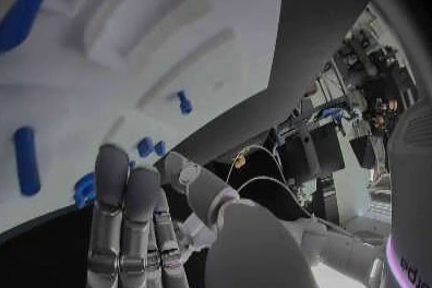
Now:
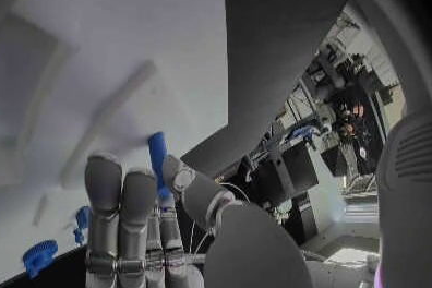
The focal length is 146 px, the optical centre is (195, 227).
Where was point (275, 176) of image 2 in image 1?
[302, 153]
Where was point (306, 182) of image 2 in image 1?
[332, 164]
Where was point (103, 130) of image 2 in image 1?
[186, 67]
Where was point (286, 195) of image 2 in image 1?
[311, 174]
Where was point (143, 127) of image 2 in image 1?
[211, 74]
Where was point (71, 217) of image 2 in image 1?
[129, 148]
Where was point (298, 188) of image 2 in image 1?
[324, 169]
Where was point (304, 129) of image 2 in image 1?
[334, 110]
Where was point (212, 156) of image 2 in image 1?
[248, 118]
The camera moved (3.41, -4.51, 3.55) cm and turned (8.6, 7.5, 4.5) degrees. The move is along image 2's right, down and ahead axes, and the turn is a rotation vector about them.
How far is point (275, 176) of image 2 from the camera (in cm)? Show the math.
Match in image 1: (302, 153)
Lens distortion: too large to triangulate
Depth ≈ 96.0 cm
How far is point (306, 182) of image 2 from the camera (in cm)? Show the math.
Match in image 1: (332, 164)
Lens distortion: too large to triangulate
Depth ≈ 86.4 cm
